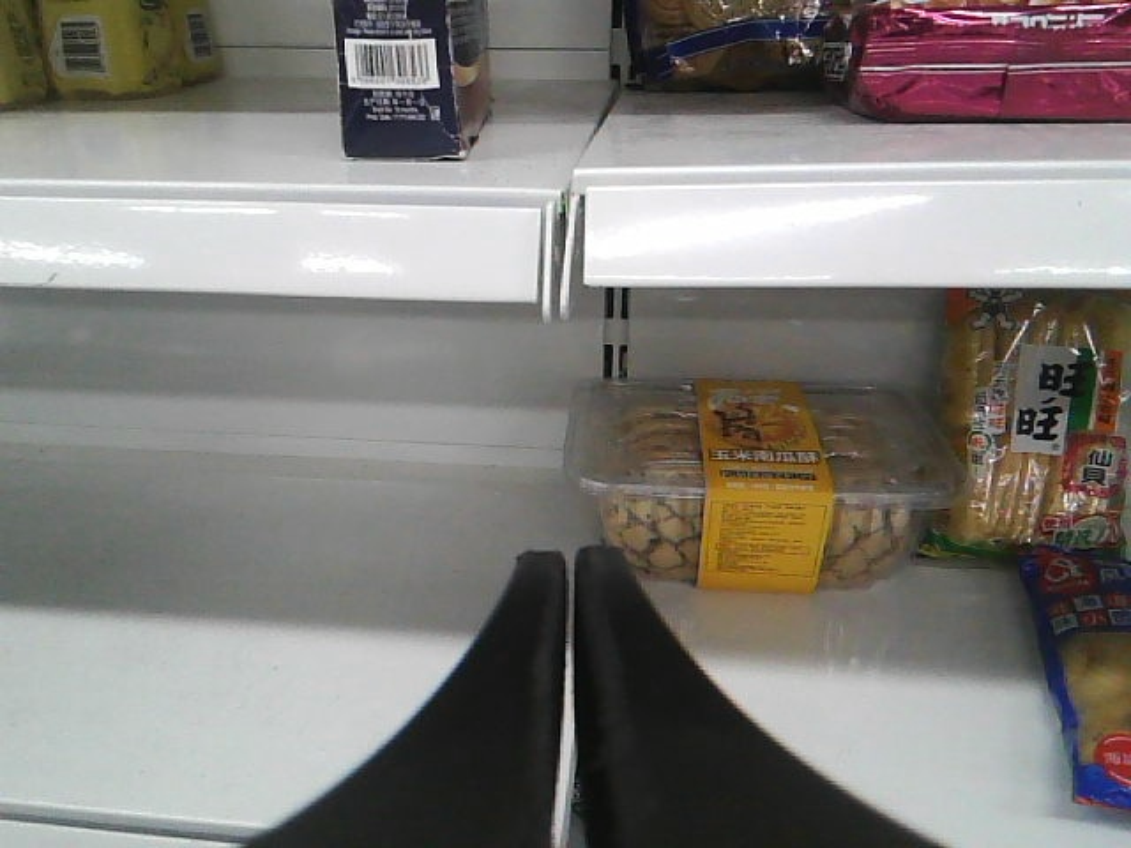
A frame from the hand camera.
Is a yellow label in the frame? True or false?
True

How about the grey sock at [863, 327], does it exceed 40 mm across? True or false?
Grey sock not found

